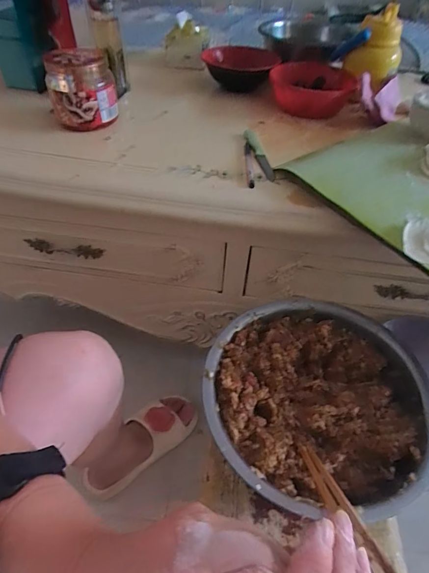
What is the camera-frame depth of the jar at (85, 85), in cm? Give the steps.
Edge pixels: (80, 48), (80, 131)
Physical size parallel to the image plane: about 14.1 cm
Size in the image = 131 - 48 = 83 px
Focal length: about 350 px
Distance from the camera = focal length * physical size / size in the image = 350 * 14.1 / 83 = 59.5 cm
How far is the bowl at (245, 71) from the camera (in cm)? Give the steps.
Edge pixels: (201, 57), (280, 61)
Physical size parallel to the image plane: about 17.6 cm
Size in the image = sqrt((280 - 201)^2 + (61 - 57)^2) = 79 px
Distance from the camera = focal length * physical size / size in the image = 350 * 17.6 / 79 = 78.0 cm
